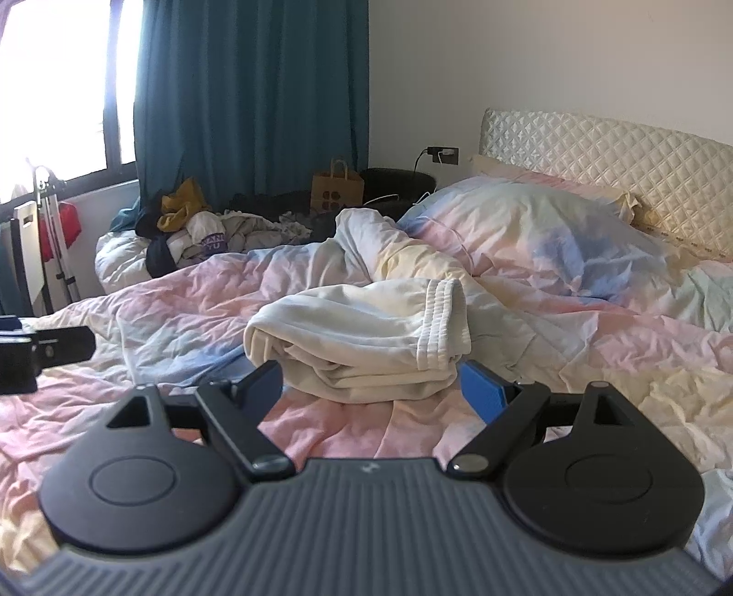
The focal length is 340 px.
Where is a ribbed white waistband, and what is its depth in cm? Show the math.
Location: (435, 327)
Opposite edges: (423, 324), (467, 324)
Span in pixels = 467 - 423 = 44 px
Actual span: about 5.7 cm
Depth = focal length * actual span / span in pixels = 340 * 5.7 / 44 = 44.0 cm
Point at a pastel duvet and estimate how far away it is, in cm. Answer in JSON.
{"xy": [596, 358], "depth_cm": 44.6}
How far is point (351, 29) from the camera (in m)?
1.74
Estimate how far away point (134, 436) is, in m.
0.06
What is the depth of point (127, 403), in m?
0.07
